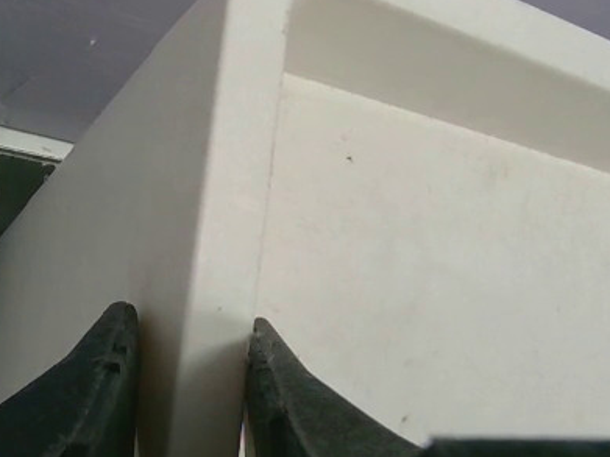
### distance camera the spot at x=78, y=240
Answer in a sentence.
The camera is 18.7 centimeters from the spot at x=78, y=240.

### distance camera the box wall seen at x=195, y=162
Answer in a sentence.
The camera is 12.2 centimeters from the box wall seen at x=195, y=162.

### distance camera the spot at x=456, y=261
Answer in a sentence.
The camera is 19.8 centimeters from the spot at x=456, y=261.

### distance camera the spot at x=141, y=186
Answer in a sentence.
The camera is 14.5 centimeters from the spot at x=141, y=186.

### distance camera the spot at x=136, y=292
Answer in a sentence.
The camera is 13.6 centimeters from the spot at x=136, y=292.

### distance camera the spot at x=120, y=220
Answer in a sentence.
The camera is 15.5 centimeters from the spot at x=120, y=220.

